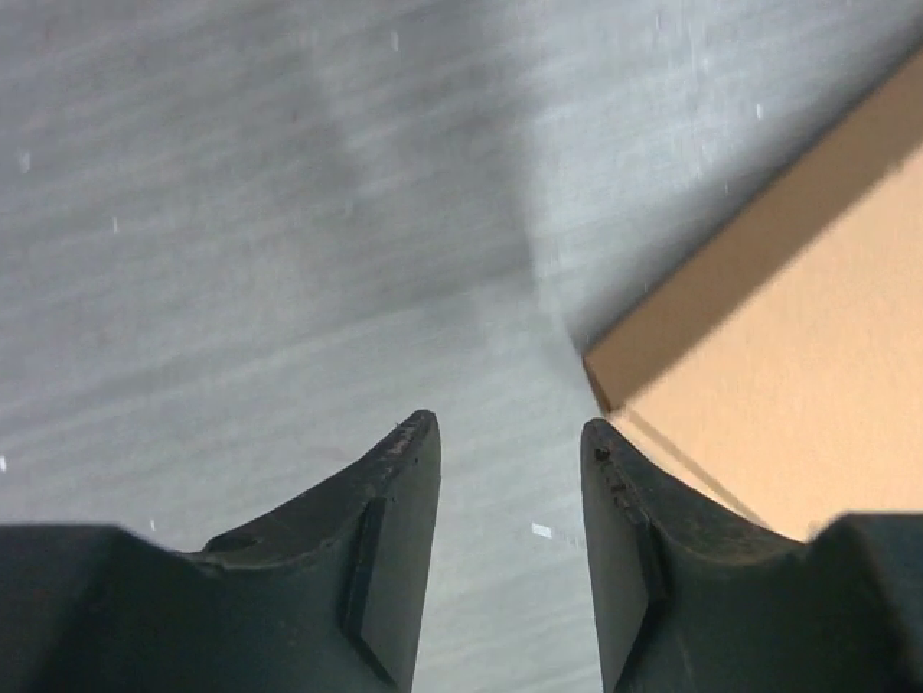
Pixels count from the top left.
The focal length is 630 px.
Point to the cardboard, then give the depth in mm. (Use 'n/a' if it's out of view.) <887, 318>, 167 mm
